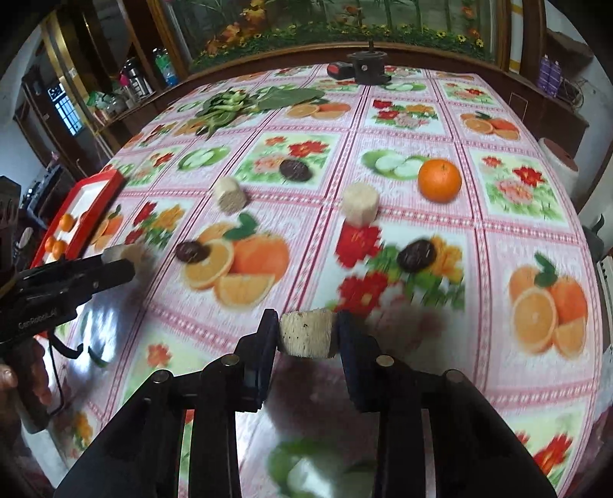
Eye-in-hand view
1. Give me the depth of the spot at (378, 93). (Unit: cm) Digits only.
29.8
2. What depth would a depth sensor at the camera report for the spot at (140, 125)? (Unit: cm) Digits only.
117.8
3. Let me know the depth of the spot at (439, 147). (Unit: cm) Digits only.
19.9
